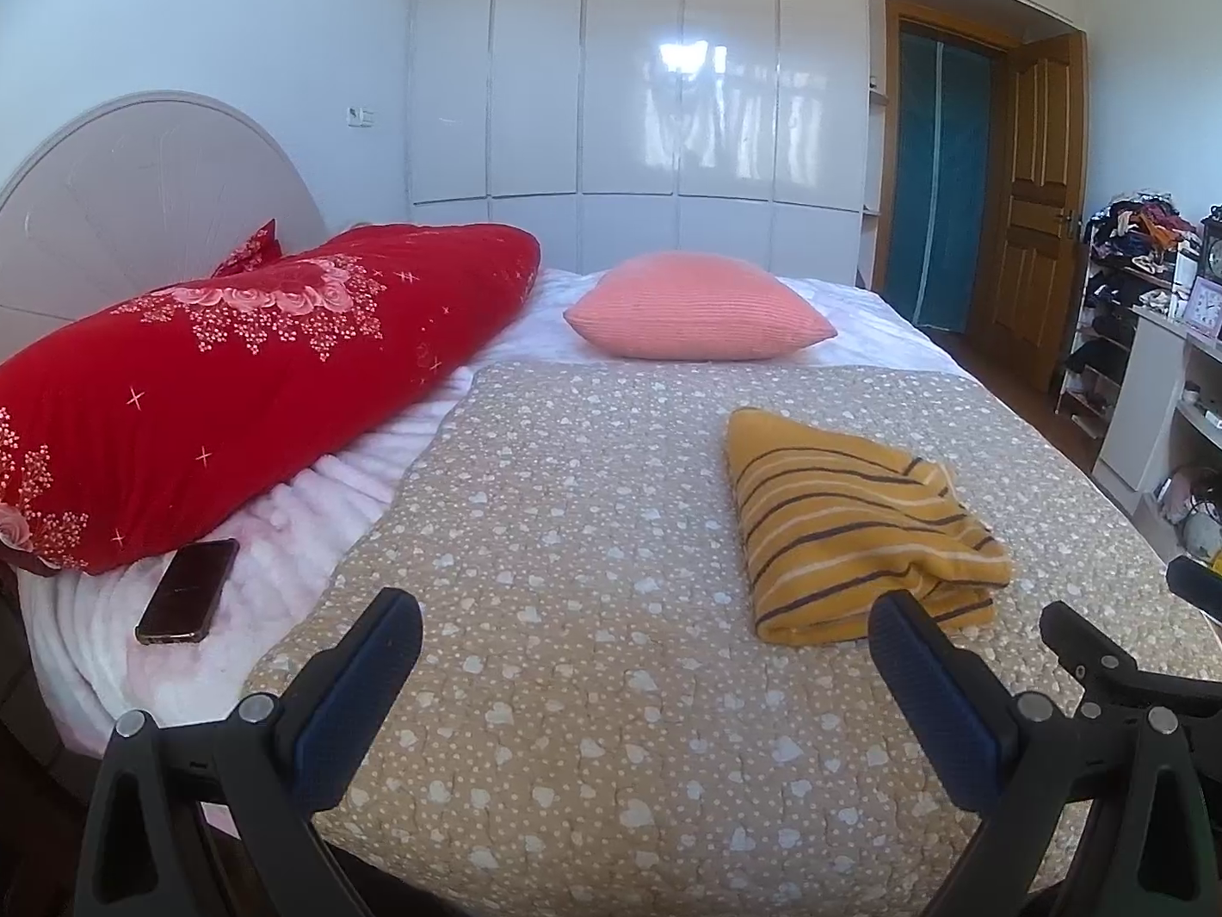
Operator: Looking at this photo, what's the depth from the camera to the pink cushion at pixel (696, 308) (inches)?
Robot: 31.3 in
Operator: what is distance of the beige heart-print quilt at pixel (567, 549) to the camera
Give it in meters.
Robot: 0.444 m
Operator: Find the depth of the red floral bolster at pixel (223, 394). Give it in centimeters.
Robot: 39.1 cm
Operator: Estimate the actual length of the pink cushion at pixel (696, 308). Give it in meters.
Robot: 0.383 m
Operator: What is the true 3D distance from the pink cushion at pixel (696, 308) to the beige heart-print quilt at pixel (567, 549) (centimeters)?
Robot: 48.0 cm
